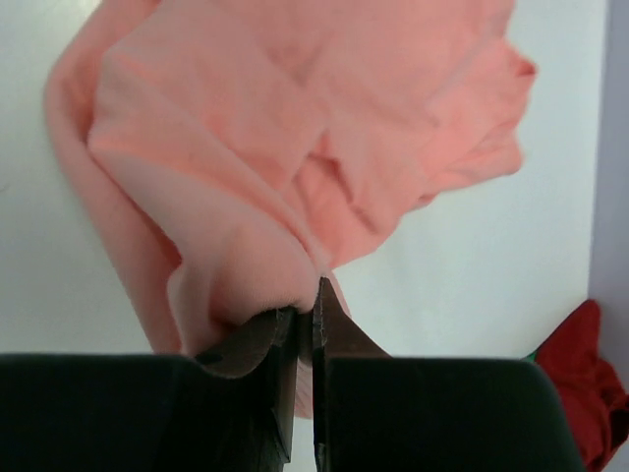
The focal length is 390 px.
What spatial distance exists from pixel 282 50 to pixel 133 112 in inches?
3.70

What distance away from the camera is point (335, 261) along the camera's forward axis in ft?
0.929

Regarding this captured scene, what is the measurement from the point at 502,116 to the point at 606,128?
0.744 feet

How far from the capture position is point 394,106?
27.1 cm

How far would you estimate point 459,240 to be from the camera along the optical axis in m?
0.370

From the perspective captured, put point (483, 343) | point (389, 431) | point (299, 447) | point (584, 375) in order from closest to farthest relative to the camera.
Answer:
point (389, 431)
point (299, 447)
point (483, 343)
point (584, 375)

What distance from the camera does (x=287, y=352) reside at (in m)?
0.087

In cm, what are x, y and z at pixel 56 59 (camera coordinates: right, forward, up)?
(-11.9, 17.1, 7.8)

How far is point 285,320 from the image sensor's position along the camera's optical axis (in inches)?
3.83

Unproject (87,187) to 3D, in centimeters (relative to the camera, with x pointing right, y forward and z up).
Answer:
(-11.2, 18.3, 2.2)

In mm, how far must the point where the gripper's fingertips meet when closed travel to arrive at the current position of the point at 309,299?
30

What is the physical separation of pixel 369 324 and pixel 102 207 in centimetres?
23.1

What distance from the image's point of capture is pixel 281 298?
0.112 metres

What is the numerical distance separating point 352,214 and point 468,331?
24.2cm

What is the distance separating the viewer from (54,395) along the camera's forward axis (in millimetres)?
32

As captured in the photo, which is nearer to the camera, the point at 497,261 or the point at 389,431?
the point at 389,431

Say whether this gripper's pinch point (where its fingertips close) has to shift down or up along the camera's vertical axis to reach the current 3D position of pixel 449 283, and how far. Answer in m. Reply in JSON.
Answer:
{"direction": "down", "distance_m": 0.031}

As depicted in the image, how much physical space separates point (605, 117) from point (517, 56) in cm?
21.1

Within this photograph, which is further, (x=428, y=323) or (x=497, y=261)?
(x=497, y=261)

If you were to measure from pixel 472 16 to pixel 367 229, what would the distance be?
179mm

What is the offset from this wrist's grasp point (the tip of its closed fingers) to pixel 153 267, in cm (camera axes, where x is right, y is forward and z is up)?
(-7.6, 3.5, 0.2)

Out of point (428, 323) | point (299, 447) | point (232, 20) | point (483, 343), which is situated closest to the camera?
point (299, 447)

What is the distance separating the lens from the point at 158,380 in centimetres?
3.2

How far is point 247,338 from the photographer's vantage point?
0.278ft

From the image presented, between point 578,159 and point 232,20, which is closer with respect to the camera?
point 232,20

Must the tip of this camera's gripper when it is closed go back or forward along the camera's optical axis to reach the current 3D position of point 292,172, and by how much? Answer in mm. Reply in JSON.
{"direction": "forward", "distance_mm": 91}

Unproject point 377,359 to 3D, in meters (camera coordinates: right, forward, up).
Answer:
(0.005, 0.034, -0.011)
